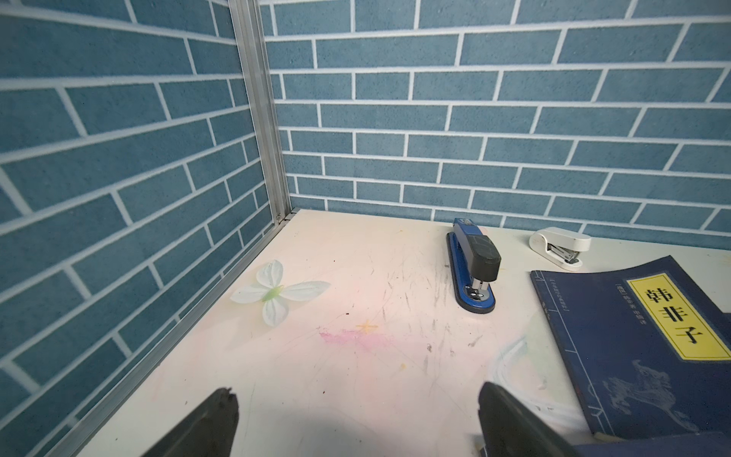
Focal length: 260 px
Input: sideways offset the book seen at 640,330 vs gripper
No need to be exact.
Output: 26 cm right, approximately.
Input: Side offset from my fingertips to the small white stapler? No need to be exact.
Output: Roughly 27 cm right for the small white stapler.
Input: How much approach distance remains between the fingertips and the book seen at 640,330? No need to be exact.
Output: Roughly 12 cm ahead of the tips.
Input: In the approach direction, what's the distance between the fingertips and the small white stapler? No need to be exact.
Output: Roughly 24 cm.
